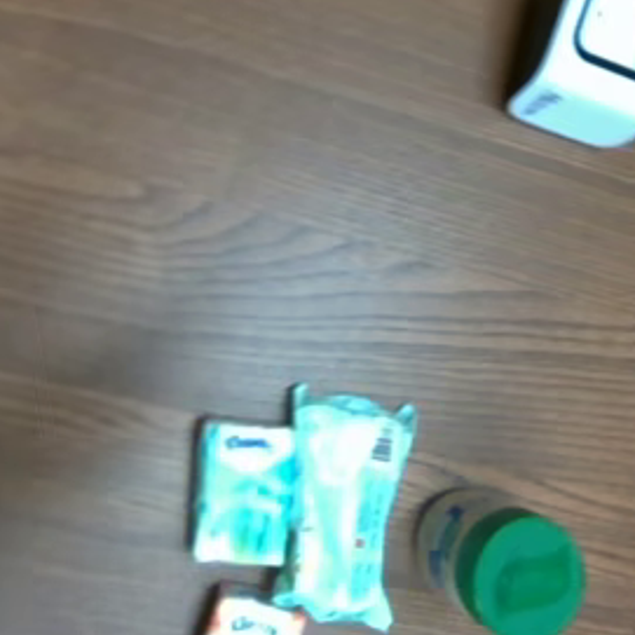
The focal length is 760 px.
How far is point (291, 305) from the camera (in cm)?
46.4
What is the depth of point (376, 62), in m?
0.50
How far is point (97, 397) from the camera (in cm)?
42.9
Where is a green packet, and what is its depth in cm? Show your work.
Position in the image: (247, 451)
Endpoints: (239, 564), (251, 424)
Span in pixels = sqrt((251 - 239)**2 + (564 - 424)**2) = 141 px
True span ~ 7.6 cm
Depth = focal length * true span / span in pixels = 760 * 7.6 / 141 = 41.0 cm
